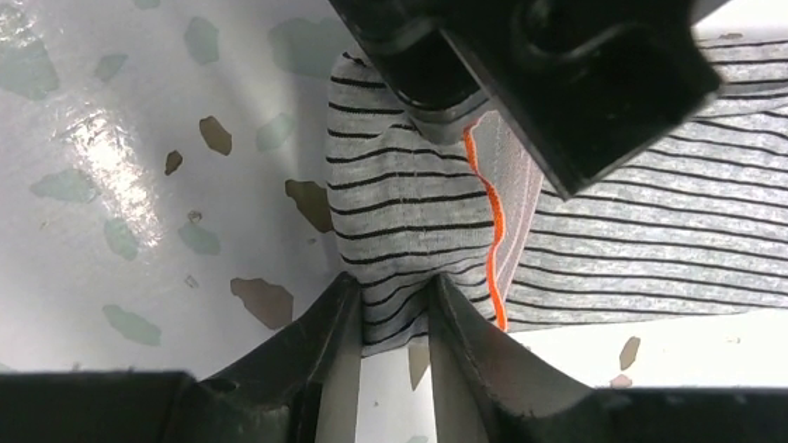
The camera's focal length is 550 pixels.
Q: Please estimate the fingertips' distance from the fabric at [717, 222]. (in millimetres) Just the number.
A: 114
